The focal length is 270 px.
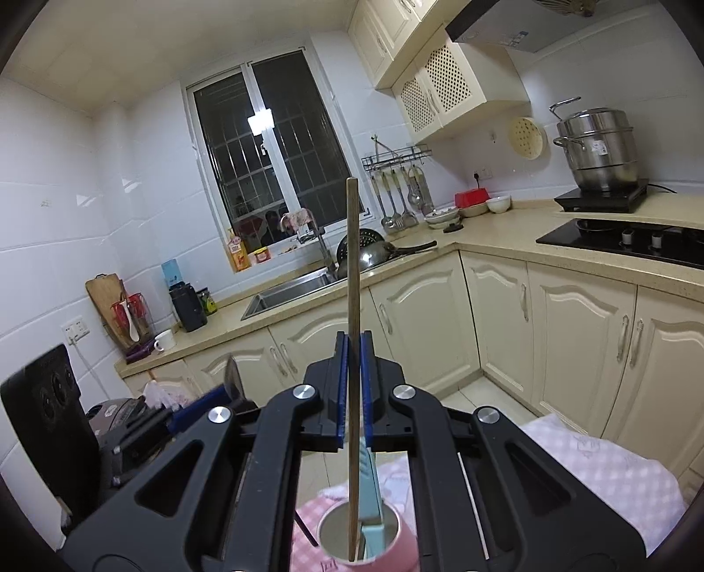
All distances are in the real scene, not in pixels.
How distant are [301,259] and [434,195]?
943 mm

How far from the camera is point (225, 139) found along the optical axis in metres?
1.449

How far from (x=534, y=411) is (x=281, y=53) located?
252.4 centimetres

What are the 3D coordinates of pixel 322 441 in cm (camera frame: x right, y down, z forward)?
(-0.9, 5.0, 6.8)

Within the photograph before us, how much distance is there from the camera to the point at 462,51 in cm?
79.8

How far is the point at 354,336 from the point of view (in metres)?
0.121

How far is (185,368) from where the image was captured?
960 millimetres

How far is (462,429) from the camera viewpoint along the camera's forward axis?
6.6cm

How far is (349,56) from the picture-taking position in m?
1.412

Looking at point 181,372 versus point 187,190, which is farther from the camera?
point 187,190

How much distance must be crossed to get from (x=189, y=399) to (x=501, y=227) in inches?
61.19

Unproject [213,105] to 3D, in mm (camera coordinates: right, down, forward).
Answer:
(-941, -1103, 1389)

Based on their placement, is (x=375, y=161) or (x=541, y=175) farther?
(x=375, y=161)

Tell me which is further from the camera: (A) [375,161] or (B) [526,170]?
(A) [375,161]

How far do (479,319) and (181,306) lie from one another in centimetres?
144.6

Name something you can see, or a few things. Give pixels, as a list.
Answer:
- cup (400, 551)
- chopstick (353, 308)

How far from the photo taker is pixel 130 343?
3.082 ft

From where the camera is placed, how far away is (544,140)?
0.931m
